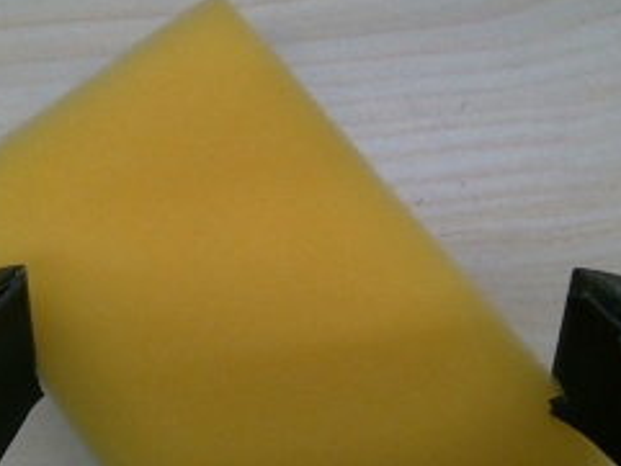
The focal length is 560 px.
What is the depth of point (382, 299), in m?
0.093
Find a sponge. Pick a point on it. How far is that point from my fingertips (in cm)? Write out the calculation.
Where the fingertips would meet: at (292, 297), depth ≈ 11.4 cm
Sponge: at (240, 299), depth ≈ 9.4 cm
Ahead = object depth - fingertip depth = 9.4 - 11.4 = -2.0 cm
Right of the fingertips ≈ -1.0 cm
Down from the fingertips ≈ -0.1 cm
Distance = √(ahead² + right² + down²) = √((-2.0)² + (-1.0)² + (-0.1)²) = 2.2 cm
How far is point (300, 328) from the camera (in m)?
0.093
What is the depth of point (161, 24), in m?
0.149
